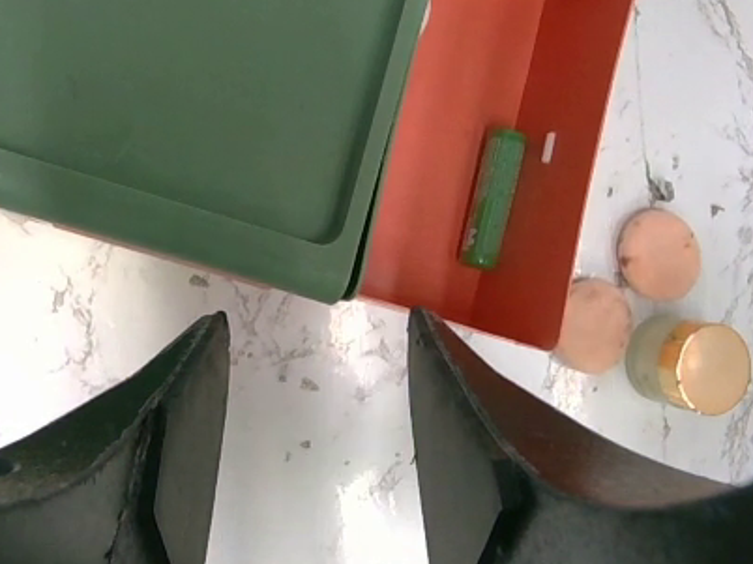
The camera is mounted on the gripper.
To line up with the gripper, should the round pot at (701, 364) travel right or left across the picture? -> left
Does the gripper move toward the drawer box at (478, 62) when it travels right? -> yes
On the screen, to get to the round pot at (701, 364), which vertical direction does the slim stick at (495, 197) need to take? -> down
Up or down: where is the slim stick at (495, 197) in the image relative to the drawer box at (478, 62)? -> down
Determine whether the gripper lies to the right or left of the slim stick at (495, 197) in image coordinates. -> left
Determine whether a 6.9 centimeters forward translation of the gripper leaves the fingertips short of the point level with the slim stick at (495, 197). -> yes
